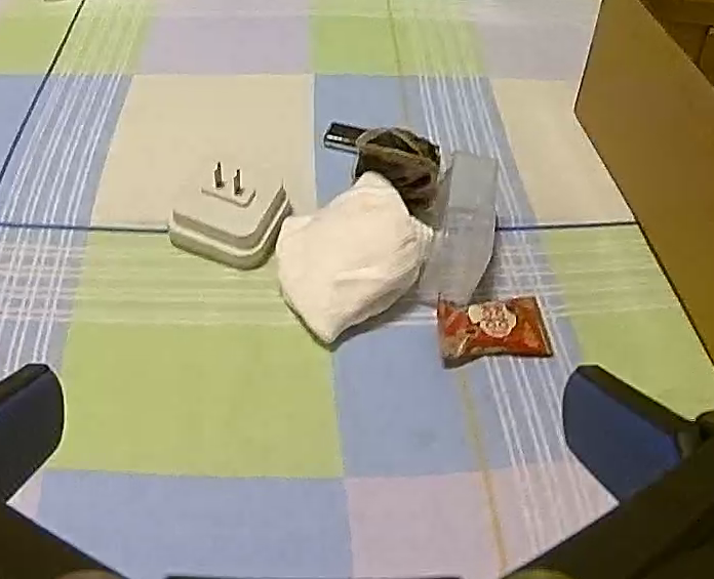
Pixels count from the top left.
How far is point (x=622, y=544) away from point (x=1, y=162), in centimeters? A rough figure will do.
51
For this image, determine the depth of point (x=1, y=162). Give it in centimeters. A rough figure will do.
49
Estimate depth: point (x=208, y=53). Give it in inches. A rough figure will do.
24
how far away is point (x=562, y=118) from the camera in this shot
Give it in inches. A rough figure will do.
23
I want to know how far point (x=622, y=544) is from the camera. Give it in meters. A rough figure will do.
0.07
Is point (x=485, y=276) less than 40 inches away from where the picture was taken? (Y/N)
Y
